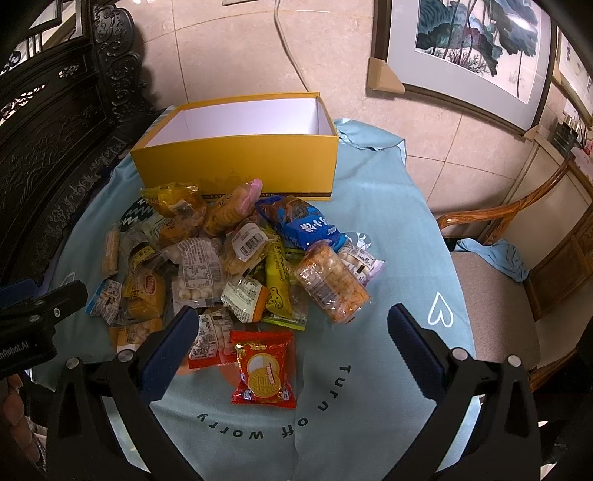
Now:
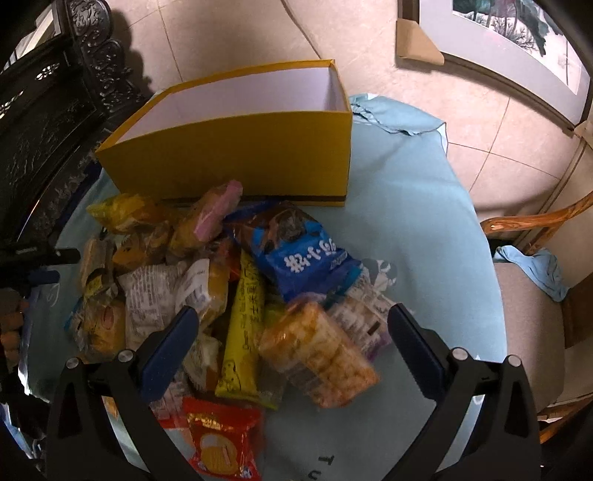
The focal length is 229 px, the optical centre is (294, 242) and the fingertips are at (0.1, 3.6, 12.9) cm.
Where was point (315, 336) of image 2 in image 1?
[329, 261]
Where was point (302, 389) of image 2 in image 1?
[322, 302]
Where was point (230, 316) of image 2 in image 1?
[266, 263]
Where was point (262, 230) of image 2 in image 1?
[283, 209]
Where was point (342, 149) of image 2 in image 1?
[329, 161]
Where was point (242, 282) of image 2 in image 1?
[272, 243]
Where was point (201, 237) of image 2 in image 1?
[244, 212]
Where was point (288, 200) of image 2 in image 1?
[291, 194]
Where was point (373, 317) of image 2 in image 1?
[359, 262]
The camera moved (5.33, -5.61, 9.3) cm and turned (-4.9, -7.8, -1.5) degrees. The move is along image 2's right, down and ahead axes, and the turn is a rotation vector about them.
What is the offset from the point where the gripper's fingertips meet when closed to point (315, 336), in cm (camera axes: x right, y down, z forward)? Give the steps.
In image 1: (329, 261)
Lens distortion: small
With the camera's turn undone = (329, 261) rotated by (4.9, 7.8, 1.5) degrees = (361, 243)
Disparity in y = 243 − 336 = -93 px
Pixels from centre = 243 − 242 = 1 px
Depth = (focal length × move down − pixels from centre × move ahead) ÷ disparity = (229 × (-5.61) − 1 × 9.3) ÷ (-93) = (-1284.69 − 9.3) ÷ (-93) = -1293.99 ÷ (-93) = 13.9 cm
Right of the camera ≈ 1.4 cm
Down from the camera ≈ 6.1 cm
From the fingertips = (right, down, depth) − fingertips = (1.4, 6.1, 13.9) − (0.1, 3.6, 12.9) = (1.3, 2.5, 1.0) cm
Between the fingers? no
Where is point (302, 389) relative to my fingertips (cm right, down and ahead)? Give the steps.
In image 1: (322, 302)
Lens distortion: too large to triangulate
Depth ≈ 13.4 cm
Right of the camera ≈ 0.6 cm
Down from the camera ≈ 10.1 cm
From the fingertips = (right, down, depth) − fingertips = (0.6, 10.1, 13.4) − (0.1, 3.6, 12.9) = (0.5, 6.5, 0.5) cm
Between the fingers? no
